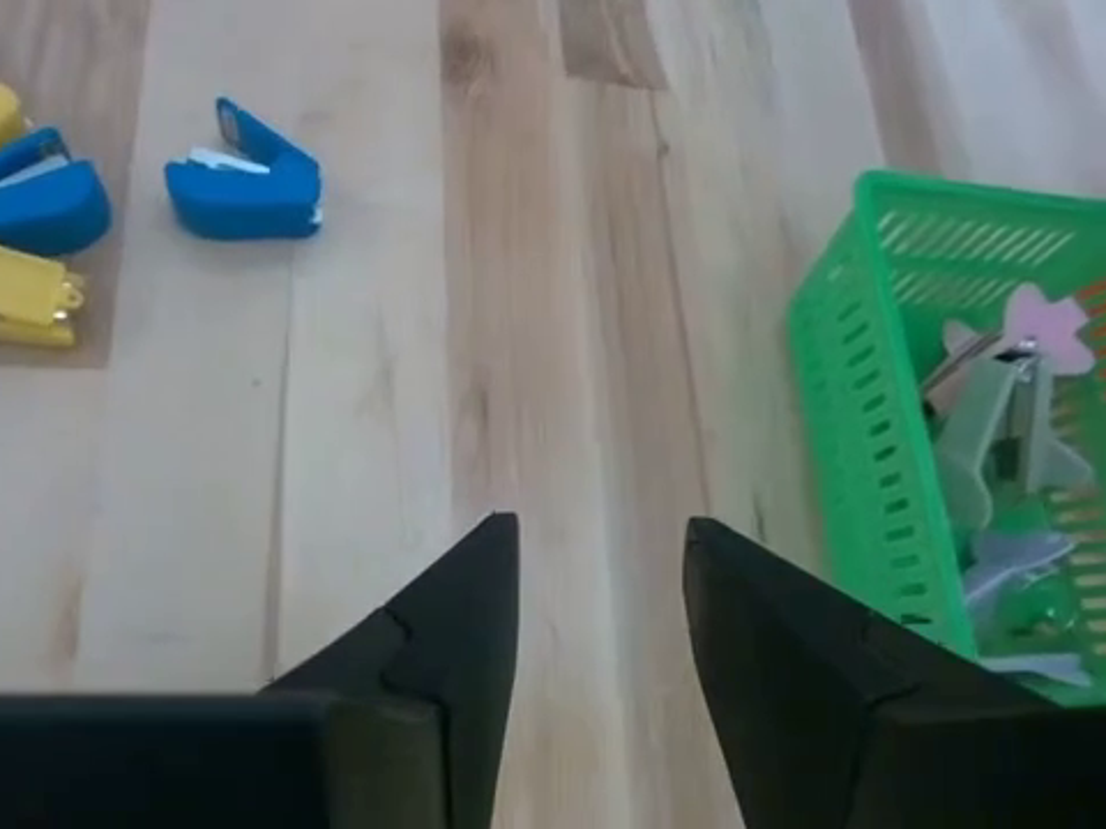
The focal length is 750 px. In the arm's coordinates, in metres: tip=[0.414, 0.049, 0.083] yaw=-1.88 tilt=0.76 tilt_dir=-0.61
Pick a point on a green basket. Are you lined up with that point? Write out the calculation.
Green basket: pixel (879, 461)
Spot straight below the gripper: (475, 612)
Error right in the image ≈ 0.100 m
Error up in the image ≈ 0.037 m
Image right, in the arm's axes = (cos(yaw), sin(yaw)) = (cos(-1.88), sin(-1.88)) = (-0.304, -0.953)
Image up, in the arm's axes = (-sin(yaw), cos(yaw)) = (0.953, -0.304)
Move = error right · image right + error up · image up = 0.100 · (-0.304, -0.953) + 0.037 · (0.953, -0.304) = (0.005, -0.107) m
Goal = tip + move = (0.414, 0.049) + (0.005, -0.107) = (0.419, -0.058) m
Distance to move = √(0.005² + (-0.107)²) = 0.107 m
Lined up (within 0.02 m)? 0.107 ≥ 0.02, so no
